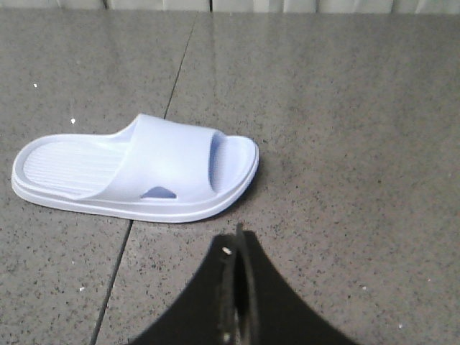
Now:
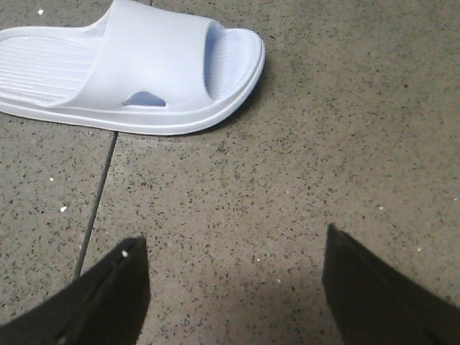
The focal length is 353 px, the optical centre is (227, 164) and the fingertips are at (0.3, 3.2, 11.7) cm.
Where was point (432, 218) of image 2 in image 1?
[410, 298]
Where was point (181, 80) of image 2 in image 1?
[190, 177]
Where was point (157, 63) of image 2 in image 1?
[171, 164]
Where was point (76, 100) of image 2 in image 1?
[102, 193]
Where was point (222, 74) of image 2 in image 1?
[223, 171]
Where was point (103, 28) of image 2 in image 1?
[128, 136]
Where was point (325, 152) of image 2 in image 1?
[313, 238]
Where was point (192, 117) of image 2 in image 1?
[198, 207]
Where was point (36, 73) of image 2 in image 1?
[68, 171]
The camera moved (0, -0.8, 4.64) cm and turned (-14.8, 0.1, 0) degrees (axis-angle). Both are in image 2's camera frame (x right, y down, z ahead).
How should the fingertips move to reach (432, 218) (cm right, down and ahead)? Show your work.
Match in image 1: (410, 298)
Lens distortion: small
With the camera's turn undone = (410, 298) rotated by (14.8, -0.1, 0) degrees = (398, 201)
Shift in x = 398 - 432 = -34 px
Pixels from centre = 398 - 227 = 171 px
Depth = (focal length · move right - pixels from centre · move ahead) / shift = (353 · 0 - 171 · 4.64) / (-34) = (0 - 793.44) / (-34) = -793.44 / (-34) = 23.3 cm
Right of the camera ≈ 13.3 cm
Down from the camera ≈ 3.6 cm
From the fingertips = (right, down, depth) - fingertips = (13.3, 3.6, 23.3) - (0.3, 3.2, 11.7) = (13.0, 0.4, 11.6) cm
Between the fingers? no
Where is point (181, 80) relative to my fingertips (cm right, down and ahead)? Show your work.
Match in image 1: (190, 177)
Lens distortion: small
With the camera's turn undone = (190, 177) rotated by (14.8, -0.1, 0) degrees = (188, 85)
Shift in x = 188 - 181 = 7 px, too small to triangulate
Estimated depth ≈ 25.6 cm
Right of the camera = (x - centre x) · depth / focal length = (181 - 227) · 25.6 / 353 = -3.3 cm
Down from the camera = (y - centre y) · depth / focal length = (80 - 164) · 25.6 / 353 = -6.1 cm
From the fingertips = (right, down, depth) - fingertips = (-3.3, -6.1, 25.6) - (0.3, 3.2, 11.7) = (-3.6, -9.3, 13.9) cm
Between the fingers? no
